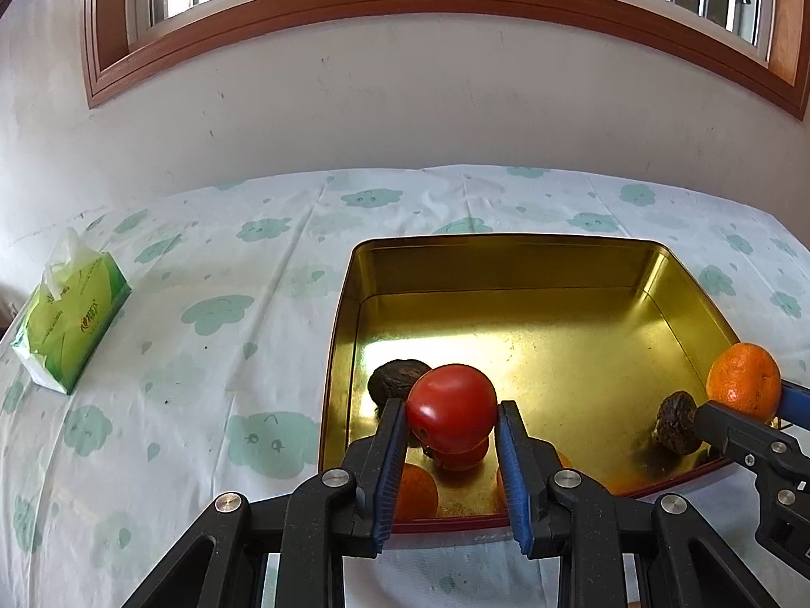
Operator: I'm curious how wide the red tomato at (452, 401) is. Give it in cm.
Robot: 2.9 cm.
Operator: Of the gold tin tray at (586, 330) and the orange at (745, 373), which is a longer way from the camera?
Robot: The gold tin tray.
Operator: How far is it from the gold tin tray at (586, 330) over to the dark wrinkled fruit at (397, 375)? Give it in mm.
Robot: 144 mm.
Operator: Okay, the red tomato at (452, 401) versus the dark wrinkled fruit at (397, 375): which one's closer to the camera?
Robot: The red tomato.
